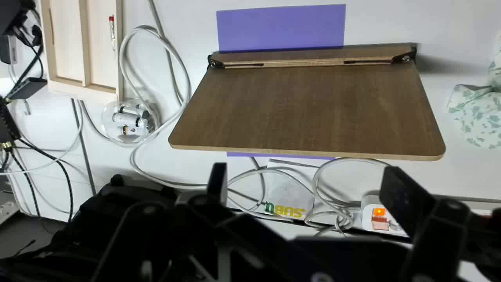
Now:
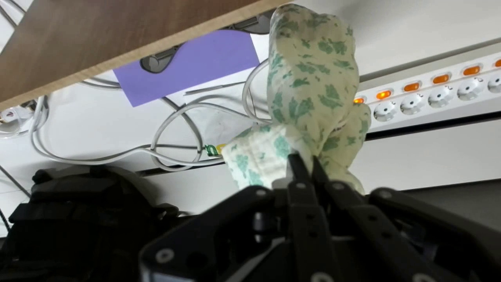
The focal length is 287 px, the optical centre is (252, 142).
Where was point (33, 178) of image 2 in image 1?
[111, 179]
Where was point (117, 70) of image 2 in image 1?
hidden
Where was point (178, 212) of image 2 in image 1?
hidden
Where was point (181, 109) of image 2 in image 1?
[261, 170]
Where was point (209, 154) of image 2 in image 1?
[266, 209]
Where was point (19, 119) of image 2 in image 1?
[136, 135]
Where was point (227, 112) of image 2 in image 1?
[297, 184]
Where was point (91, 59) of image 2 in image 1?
[274, 143]
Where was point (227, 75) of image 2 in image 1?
[308, 158]
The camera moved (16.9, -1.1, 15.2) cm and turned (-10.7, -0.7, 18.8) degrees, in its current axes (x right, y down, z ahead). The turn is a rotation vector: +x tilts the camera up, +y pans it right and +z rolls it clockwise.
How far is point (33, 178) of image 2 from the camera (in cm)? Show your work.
In image 1: (111, 179)
Lens distortion: small
With the camera's turn undone = (111, 179) rotated by (10.7, 0.7, -18.8) degrees = (128, 168)
Disparity in x = 128 - 33 = 95 px
Pixels from centre = 128 - 252 = -124 px
Depth = (focal length * move right - pixels from centre * move ahead) / disparity = (287 * 16.9 - (-124) * 15.2) / 95 = (4850.3 - (-1884.8)) / 95 = 6735.1 / 95 = 70.9 cm
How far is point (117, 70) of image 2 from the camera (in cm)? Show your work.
In image 1: hidden, so can't triangulate
Depth by eye: about 52.1 cm
